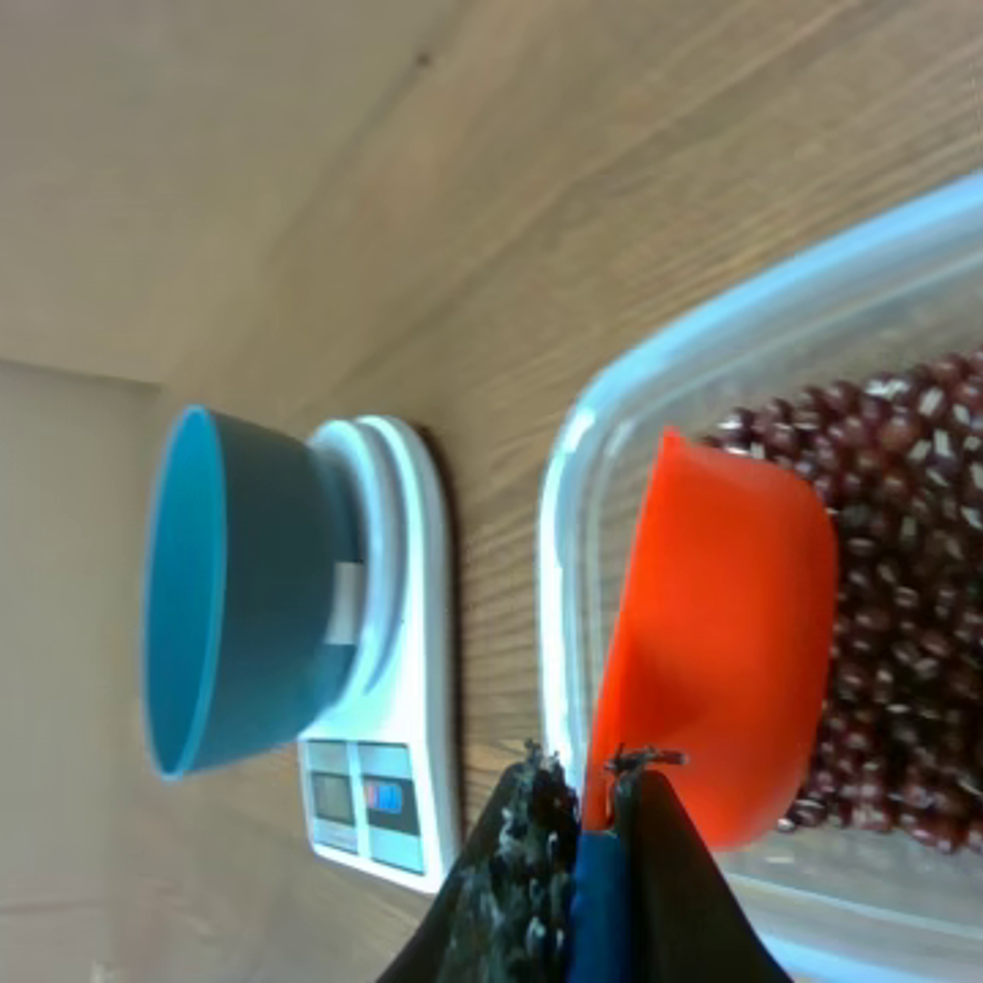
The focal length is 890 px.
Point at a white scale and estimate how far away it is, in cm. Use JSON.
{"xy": [380, 741], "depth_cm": 40.4}
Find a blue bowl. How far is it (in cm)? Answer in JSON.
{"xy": [252, 542], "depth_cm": 34.5}
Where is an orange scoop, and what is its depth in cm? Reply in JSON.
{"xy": [714, 681], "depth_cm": 11.9}
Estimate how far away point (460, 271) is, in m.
0.434
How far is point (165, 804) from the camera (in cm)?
83.5
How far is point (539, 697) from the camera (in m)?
0.340
